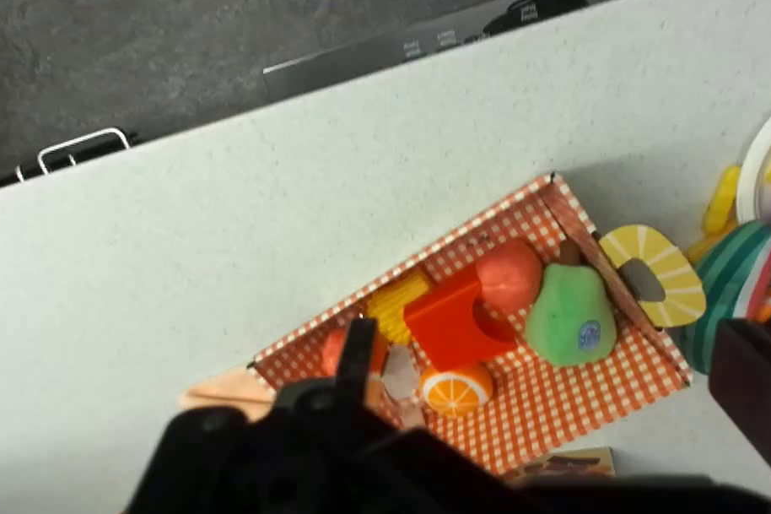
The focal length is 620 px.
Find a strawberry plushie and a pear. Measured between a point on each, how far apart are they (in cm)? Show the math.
Strawberry plushie: at (509, 275), depth: about 44.9 cm
Pear: at (572, 316), depth: about 44.4 cm
Gap in the image plane: about 5.3 cm
Depth gap = 44.9 - 44.4 = 0.5 cm
Total distance = sqrt(gap in the image plane^2 + depth gap^2) = sqrt(5.3^2 + 0.5^2) = 5.3 cm
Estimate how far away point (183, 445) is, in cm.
10.2
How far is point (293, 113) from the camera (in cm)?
48.2
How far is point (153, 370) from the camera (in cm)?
59.6
